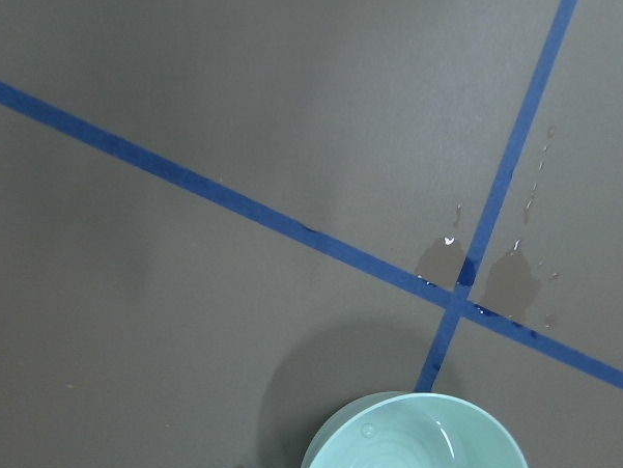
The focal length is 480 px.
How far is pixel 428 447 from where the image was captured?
0.258m

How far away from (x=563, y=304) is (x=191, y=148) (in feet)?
0.757

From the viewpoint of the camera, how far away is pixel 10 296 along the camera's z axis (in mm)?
230

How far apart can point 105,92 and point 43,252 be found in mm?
85

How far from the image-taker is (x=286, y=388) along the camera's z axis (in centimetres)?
25.3

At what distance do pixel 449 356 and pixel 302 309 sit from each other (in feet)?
0.291

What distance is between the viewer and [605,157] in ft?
0.967

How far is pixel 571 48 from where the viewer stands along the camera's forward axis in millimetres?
293

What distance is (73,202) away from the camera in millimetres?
237

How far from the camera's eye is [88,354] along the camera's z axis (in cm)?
23.5

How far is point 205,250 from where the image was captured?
9.76 inches

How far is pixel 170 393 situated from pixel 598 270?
256 mm

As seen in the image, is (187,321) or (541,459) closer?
(187,321)

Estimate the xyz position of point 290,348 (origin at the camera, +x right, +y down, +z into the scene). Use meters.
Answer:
(-0.011, 0.061, 0.254)

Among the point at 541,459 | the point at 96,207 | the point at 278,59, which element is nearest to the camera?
the point at 96,207

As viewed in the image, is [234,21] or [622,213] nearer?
[234,21]

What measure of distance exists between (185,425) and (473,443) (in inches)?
5.80

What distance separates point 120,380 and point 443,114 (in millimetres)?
224

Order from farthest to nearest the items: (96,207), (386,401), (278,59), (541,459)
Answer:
(541,459), (278,59), (96,207), (386,401)

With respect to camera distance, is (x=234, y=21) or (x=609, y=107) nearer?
(x=234, y=21)

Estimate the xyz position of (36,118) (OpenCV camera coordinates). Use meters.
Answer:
(-0.135, -0.057, 0.235)

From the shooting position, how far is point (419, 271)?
269mm

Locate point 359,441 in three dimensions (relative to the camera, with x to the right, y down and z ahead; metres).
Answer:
(0.025, 0.110, 0.253)
